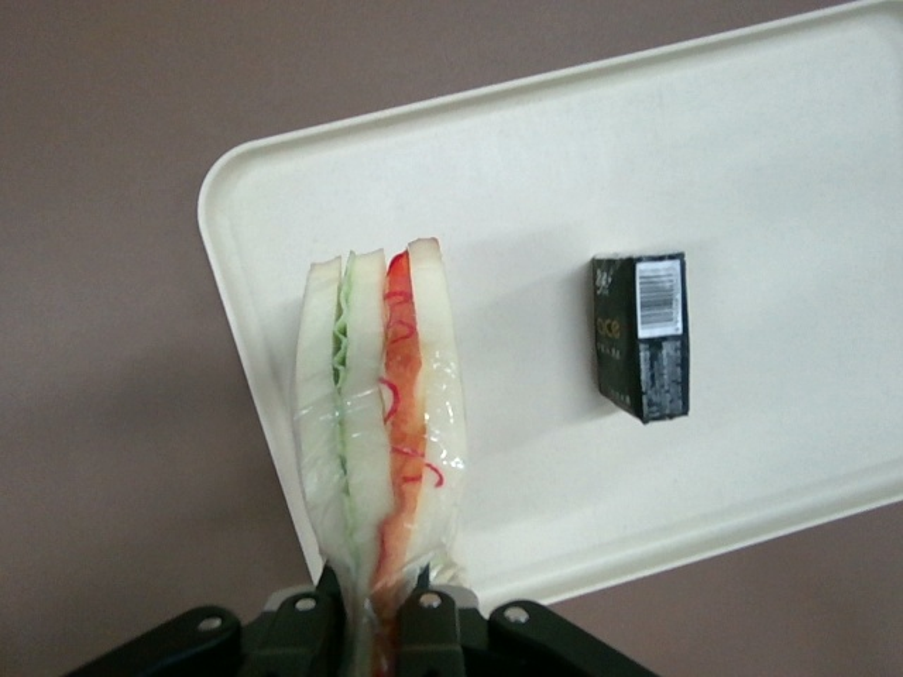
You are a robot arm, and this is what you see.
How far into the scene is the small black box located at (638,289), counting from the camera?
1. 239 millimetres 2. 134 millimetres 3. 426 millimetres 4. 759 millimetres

1. 239 millimetres

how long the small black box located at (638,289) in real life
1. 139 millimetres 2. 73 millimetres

2. 73 millimetres

